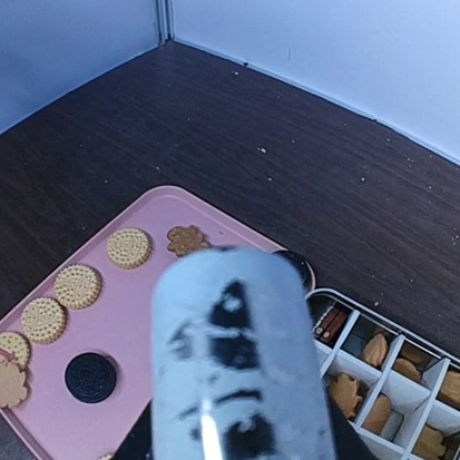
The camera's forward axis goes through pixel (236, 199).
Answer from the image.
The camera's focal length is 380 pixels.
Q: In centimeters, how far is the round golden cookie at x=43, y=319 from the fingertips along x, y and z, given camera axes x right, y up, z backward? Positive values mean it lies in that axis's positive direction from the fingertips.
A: (-18.7, -6.1, -22.8)
